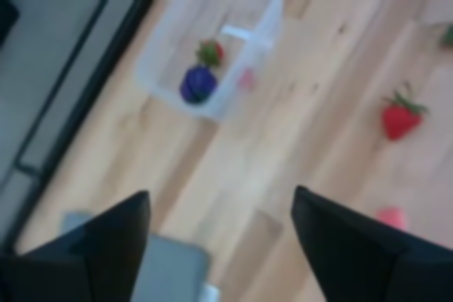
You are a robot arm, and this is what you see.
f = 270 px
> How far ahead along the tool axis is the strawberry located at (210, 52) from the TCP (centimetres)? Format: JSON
{"result_cm": 27.7}
